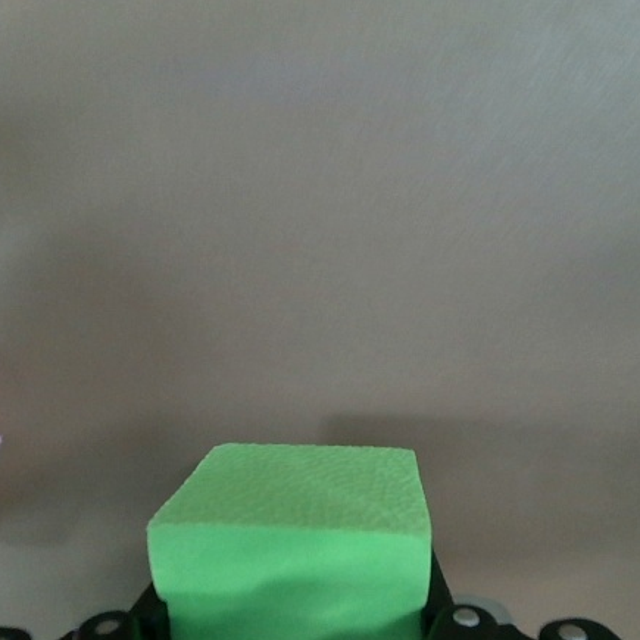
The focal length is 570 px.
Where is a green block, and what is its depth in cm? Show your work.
Location: (289, 549)
Edges: (152, 574), (428, 574)
Size in pixels = 428 - 152 = 276 px
True size ≈ 5.9 cm
Depth = focal length × true size / size in pixels = 570 × 5.9 / 276 = 12.2 cm
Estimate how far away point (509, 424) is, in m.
0.212
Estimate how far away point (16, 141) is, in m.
0.217
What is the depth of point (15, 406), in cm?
23.6
